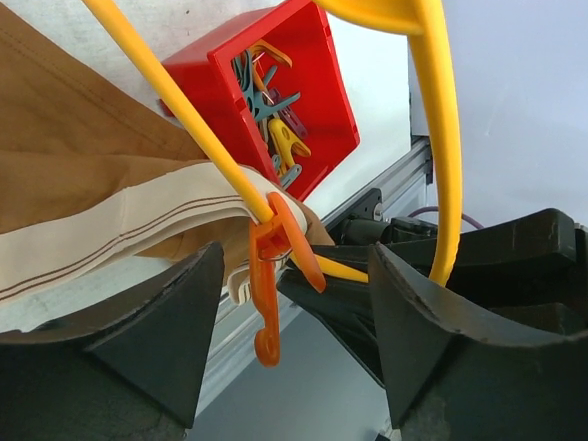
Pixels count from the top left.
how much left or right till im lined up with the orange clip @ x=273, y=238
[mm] Approximately 10 mm left.
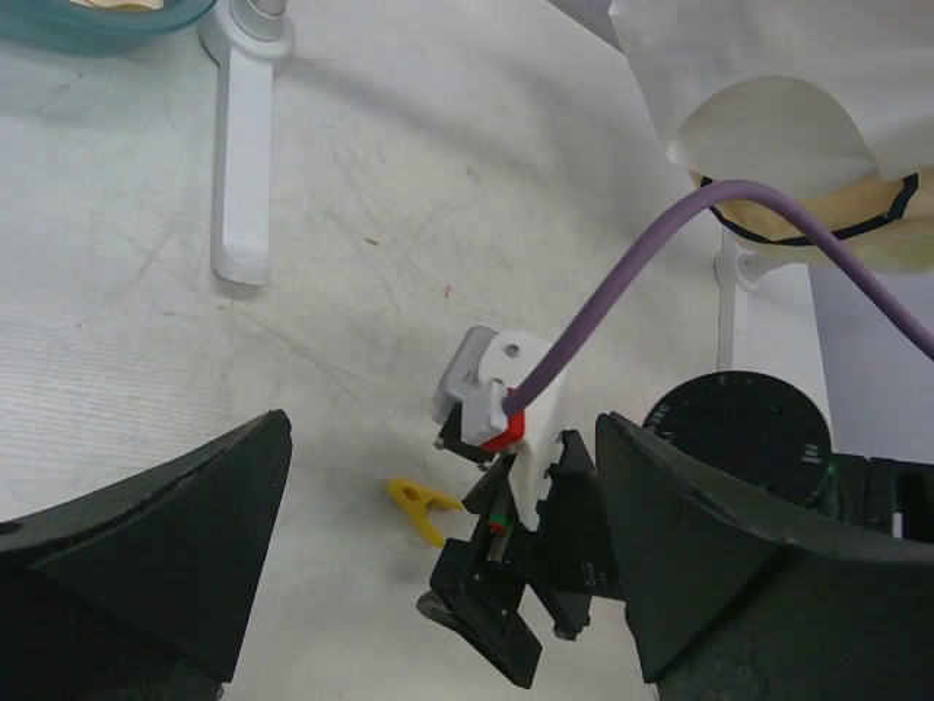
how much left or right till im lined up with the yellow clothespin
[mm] Approximately 33 mm left.
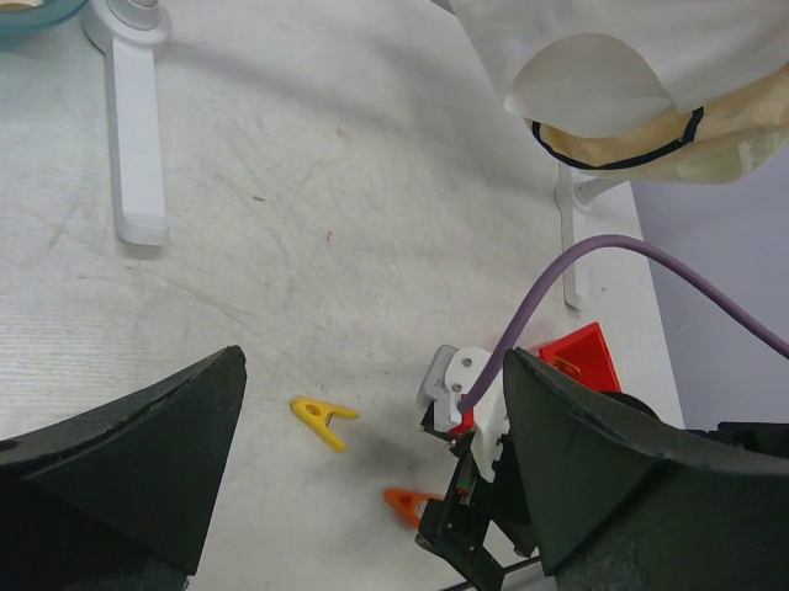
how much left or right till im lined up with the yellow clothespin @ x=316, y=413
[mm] Approximately 58 mm left.
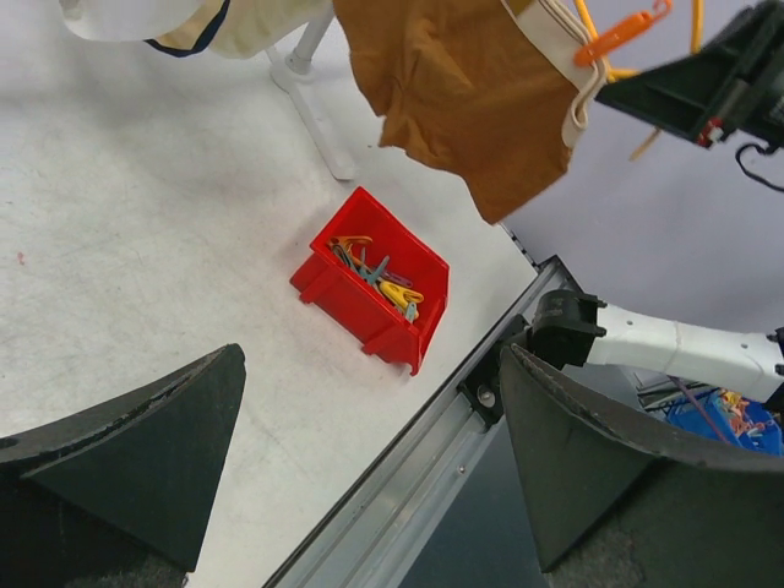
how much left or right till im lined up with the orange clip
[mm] Approximately 185 mm right.
